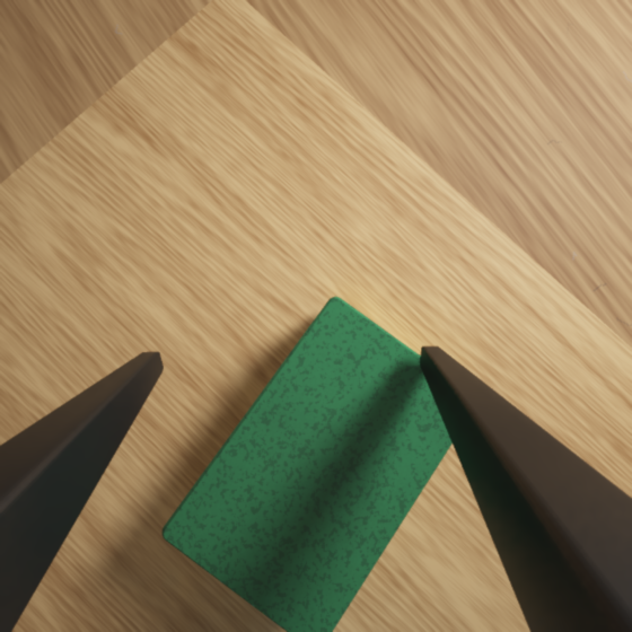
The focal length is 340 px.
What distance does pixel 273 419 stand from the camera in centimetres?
11.5

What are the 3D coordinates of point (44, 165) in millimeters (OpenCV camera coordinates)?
(-116, -64, 146)

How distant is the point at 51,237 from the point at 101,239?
0.02 meters

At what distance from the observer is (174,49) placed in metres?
0.15

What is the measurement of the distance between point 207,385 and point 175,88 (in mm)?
131

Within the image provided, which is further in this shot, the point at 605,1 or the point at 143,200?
the point at 605,1

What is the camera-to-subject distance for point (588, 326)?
15.0 cm

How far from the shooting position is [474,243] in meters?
0.15

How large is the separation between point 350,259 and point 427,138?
0.07m

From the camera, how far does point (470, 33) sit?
6.44 inches

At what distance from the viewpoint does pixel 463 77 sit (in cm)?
16.1

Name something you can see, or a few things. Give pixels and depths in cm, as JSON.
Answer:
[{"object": "sponge", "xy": [316, 473], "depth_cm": 11.3}]

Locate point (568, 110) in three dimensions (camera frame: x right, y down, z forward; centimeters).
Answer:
(11.9, -9.7, 16.2)

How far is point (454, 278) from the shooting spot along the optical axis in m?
0.15

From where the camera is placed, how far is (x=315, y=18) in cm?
16.1

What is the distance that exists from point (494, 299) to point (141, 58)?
7.51 inches
